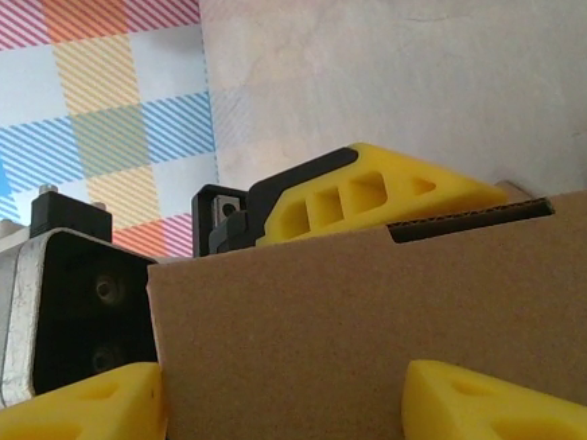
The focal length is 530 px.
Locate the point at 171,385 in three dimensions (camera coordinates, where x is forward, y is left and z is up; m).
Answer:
(0.096, 0.022, -0.030)

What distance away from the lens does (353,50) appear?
285 millimetres

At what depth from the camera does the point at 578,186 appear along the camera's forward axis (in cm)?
17.3

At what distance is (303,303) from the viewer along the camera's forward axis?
10.2 cm

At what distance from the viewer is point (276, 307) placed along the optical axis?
0.332ft

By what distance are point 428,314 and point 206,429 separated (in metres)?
0.046

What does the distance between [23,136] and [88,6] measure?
17.3 cm

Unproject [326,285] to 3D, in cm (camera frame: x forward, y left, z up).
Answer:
(10.3, -0.6, -1.3)

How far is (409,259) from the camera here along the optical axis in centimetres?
10.5

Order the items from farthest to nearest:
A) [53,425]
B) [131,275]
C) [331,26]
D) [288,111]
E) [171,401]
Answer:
[288,111] > [331,26] > [131,275] > [171,401] > [53,425]

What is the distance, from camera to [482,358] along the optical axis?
0.102m

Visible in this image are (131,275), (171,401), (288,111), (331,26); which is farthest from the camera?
(288,111)

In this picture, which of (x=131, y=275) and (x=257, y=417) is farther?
(x=131, y=275)

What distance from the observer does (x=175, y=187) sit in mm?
734

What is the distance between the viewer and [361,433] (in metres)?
0.098

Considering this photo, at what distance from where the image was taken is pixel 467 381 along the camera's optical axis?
0.083 metres

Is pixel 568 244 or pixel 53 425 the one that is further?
pixel 568 244

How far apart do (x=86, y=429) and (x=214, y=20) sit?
511 mm

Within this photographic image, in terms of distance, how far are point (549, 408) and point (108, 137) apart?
65.6cm

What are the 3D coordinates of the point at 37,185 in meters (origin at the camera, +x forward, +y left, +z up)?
(0.650, 0.322, 0.044)

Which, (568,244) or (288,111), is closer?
(568,244)

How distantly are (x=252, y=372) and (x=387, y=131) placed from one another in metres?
0.198
